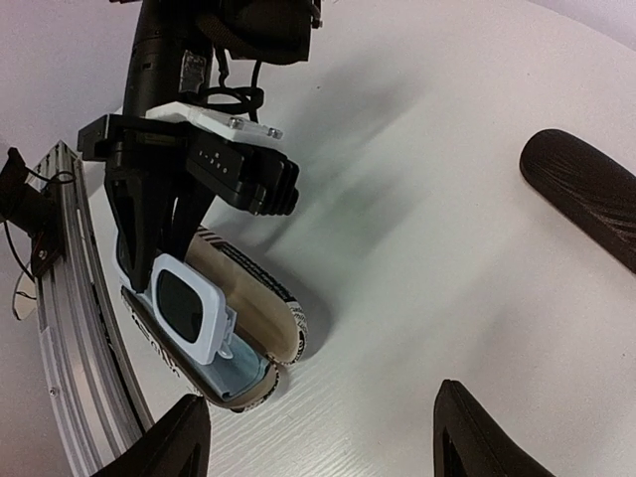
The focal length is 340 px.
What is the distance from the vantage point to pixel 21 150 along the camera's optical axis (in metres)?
0.475

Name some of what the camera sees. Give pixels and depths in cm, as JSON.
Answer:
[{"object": "white sunglasses", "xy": [186, 308], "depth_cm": 16.8}]

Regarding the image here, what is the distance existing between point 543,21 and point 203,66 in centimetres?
46.0

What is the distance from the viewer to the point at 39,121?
1.531ft

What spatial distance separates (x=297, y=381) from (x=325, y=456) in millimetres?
58

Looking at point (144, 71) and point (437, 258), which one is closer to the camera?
point (144, 71)

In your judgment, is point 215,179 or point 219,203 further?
point 219,203

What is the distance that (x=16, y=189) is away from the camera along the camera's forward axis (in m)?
0.342

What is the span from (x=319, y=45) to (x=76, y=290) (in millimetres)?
448

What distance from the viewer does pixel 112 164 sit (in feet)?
0.522

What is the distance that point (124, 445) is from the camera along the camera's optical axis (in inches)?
8.90

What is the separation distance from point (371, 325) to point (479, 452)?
0.561 feet

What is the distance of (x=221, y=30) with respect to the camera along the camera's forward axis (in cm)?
17.4

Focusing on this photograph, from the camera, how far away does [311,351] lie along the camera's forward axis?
0.774ft

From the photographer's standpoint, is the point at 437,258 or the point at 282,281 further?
the point at 282,281

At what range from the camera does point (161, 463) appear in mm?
61

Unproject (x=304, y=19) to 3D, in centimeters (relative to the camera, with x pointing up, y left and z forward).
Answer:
(13.1, 0.4, 17.5)

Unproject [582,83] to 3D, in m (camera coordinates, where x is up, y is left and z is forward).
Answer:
(0.172, -0.301, 0.268)
